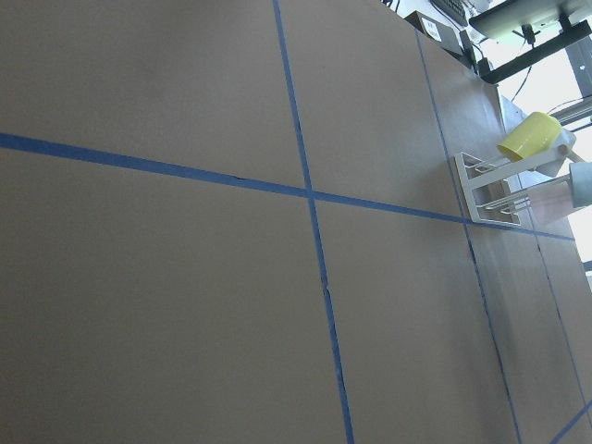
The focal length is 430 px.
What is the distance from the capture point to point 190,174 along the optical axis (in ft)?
1.188

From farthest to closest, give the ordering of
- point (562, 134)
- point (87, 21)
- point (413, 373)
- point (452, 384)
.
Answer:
point (562, 134)
point (452, 384)
point (413, 373)
point (87, 21)

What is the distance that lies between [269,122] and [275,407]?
0.277m

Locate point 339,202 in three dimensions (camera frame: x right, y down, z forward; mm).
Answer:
(51, -26, 502)

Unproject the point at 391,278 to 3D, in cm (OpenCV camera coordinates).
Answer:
(11.8, 6.7, 53.3)

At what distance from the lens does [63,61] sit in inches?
12.24

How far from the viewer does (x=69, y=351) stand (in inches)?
10.26

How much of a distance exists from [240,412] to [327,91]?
1.294 ft

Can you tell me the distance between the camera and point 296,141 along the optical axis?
47.7 centimetres

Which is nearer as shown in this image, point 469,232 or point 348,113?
point 348,113

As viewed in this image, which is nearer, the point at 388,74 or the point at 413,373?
the point at 413,373

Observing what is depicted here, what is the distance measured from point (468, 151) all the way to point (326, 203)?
0.509 metres

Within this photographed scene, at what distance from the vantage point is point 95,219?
29.5 cm

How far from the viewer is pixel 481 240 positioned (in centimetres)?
77.6

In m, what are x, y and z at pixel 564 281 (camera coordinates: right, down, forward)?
(0.683, 0.146, 1.093)

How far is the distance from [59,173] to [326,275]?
26.3 centimetres

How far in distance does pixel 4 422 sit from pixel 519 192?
2.584 feet

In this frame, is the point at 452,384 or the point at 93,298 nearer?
the point at 93,298

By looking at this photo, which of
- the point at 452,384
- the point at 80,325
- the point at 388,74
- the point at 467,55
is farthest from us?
the point at 467,55

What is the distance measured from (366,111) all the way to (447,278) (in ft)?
0.893

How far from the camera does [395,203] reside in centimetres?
59.5

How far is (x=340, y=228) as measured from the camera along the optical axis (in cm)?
48.9

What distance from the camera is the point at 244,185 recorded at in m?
0.403
